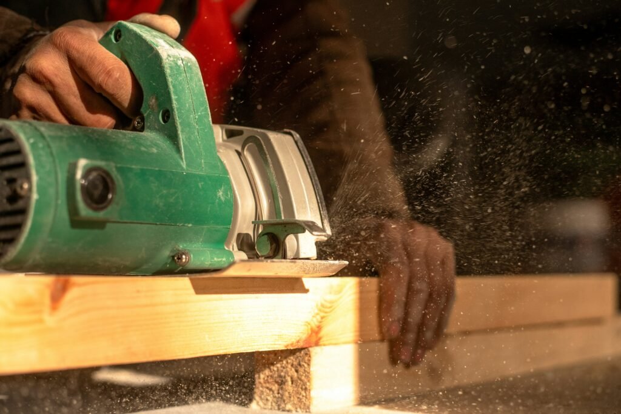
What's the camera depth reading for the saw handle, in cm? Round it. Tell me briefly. Roughly 78 centimeters.
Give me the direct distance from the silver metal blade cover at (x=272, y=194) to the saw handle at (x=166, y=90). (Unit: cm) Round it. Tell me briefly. Just about 14 centimeters.
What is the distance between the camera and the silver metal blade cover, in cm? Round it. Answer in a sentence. It's 85 centimeters away.
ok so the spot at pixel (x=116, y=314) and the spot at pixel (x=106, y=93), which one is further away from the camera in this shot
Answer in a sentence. The spot at pixel (x=106, y=93) lies farther out.
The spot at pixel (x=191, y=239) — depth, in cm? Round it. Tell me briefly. Roughly 77 centimeters.
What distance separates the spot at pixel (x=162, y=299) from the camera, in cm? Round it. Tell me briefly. Maybe 71 centimeters.
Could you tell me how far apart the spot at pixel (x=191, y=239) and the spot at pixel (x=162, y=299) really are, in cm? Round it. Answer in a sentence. I get 7 centimeters.
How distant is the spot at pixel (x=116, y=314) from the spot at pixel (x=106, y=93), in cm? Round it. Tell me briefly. About 22 centimeters.
